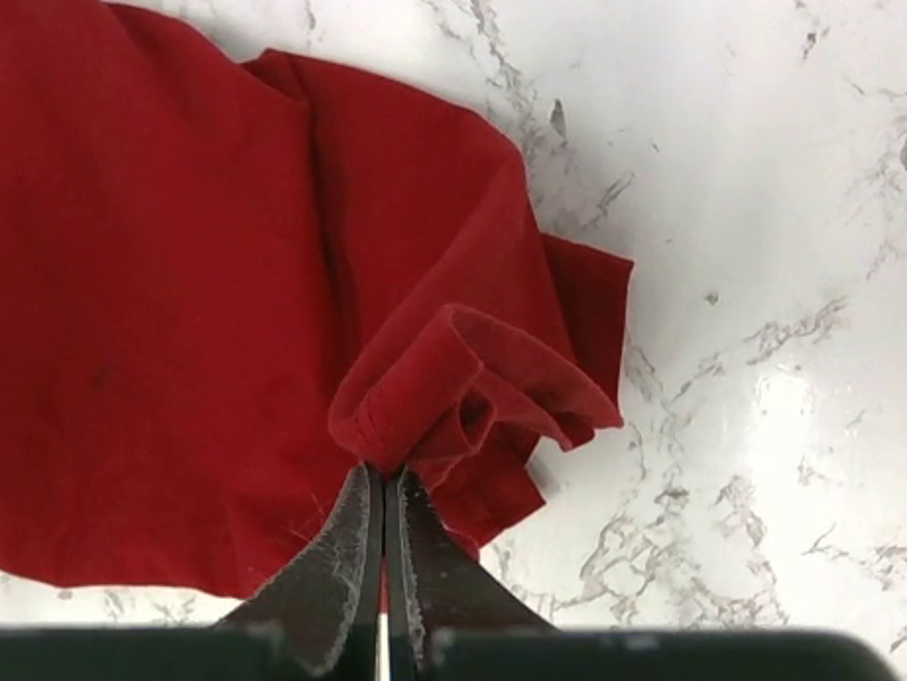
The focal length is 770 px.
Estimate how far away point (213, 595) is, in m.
0.389
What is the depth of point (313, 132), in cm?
33.8
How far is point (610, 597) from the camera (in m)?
0.329
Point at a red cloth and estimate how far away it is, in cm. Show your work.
Pixel: (138, 254)
Edges: (55, 583), (237, 65)
Apparent span = √((237 - 55)² + (583 - 65)²) = 549 px
Physical span ≈ 27.4 cm
Depth = focal length × physical span / apparent span = 770 × 27.4 / 549 = 38.4 cm
